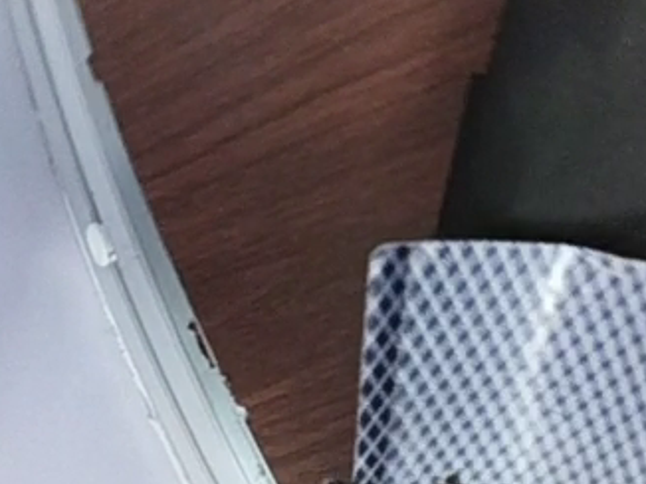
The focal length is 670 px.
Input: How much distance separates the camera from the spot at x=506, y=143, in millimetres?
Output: Somewhere near 121 millimetres.
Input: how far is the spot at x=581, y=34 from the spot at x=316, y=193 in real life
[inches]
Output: approx 2.6 inches
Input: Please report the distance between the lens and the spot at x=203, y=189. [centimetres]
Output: Close to 15.8 centimetres.
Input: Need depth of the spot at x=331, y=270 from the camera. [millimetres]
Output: I'd say 149 millimetres.
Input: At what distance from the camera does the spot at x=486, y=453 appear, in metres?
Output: It's 0.111 metres away.
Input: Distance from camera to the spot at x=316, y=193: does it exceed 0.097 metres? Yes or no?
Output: Yes.
